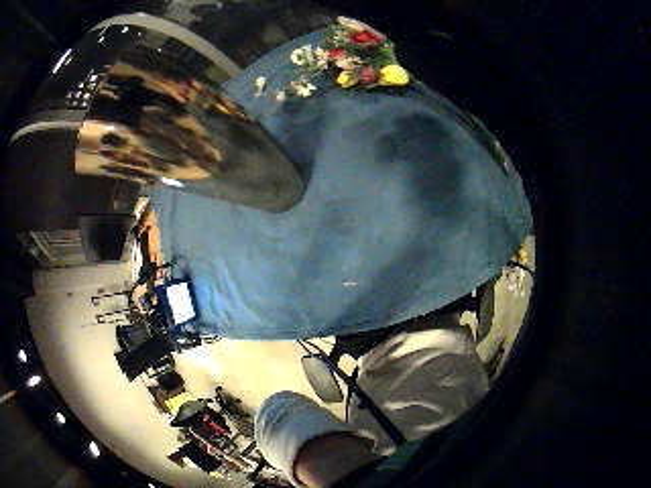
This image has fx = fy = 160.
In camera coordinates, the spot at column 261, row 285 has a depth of 31.9cm.
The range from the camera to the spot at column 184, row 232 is 43.6cm.
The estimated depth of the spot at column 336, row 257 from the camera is 24.3cm.
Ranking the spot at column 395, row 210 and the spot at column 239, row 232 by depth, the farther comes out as the spot at column 239, row 232.
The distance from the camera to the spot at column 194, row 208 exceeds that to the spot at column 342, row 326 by 16.8cm.
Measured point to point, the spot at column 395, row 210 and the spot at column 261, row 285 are 27.4cm apart.
